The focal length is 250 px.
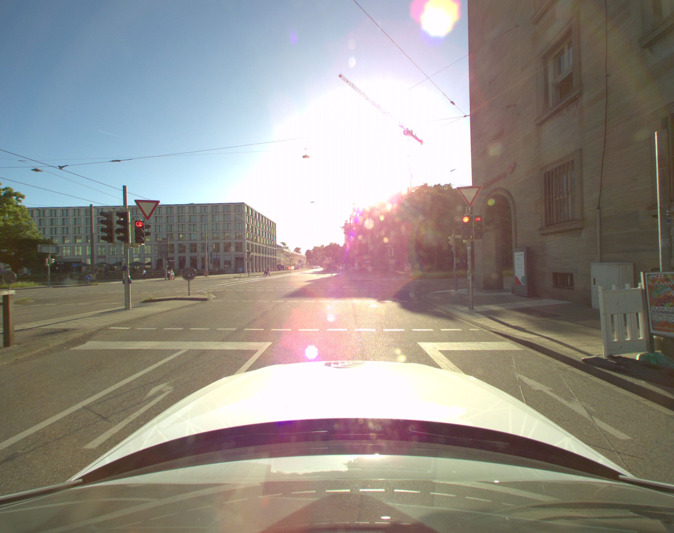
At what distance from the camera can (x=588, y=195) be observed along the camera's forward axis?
764 centimetres

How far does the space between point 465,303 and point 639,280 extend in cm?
631

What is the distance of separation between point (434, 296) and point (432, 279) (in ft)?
38.4

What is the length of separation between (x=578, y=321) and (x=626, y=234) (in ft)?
9.59

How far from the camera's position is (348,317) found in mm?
7738

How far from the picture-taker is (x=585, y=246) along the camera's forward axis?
7784 mm

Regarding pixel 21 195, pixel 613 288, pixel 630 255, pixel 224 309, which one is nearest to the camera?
pixel 613 288

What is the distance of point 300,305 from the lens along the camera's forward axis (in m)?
10.2

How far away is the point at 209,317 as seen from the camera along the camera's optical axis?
7.79 meters

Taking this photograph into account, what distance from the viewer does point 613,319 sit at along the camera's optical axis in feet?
12.1

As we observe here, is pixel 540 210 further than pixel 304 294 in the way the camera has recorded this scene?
No

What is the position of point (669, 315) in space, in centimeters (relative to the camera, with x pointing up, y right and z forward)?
(-68, 449, 346)

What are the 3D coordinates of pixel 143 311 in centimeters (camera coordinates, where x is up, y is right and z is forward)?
(-159, -688, 875)

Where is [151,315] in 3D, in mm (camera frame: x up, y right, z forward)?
(-1603, -6111, 8088)

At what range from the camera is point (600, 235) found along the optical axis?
24.0 ft

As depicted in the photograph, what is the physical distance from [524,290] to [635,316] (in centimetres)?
688

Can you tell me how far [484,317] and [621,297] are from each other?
369 cm

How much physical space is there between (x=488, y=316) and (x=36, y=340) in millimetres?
10810

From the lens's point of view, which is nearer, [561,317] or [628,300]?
[628,300]

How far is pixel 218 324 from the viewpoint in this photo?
22.3 ft

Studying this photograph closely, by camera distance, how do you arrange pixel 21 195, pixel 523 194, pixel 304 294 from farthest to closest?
pixel 21 195 > pixel 304 294 > pixel 523 194

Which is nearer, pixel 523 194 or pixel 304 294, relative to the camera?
pixel 523 194

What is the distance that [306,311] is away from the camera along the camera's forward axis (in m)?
8.86
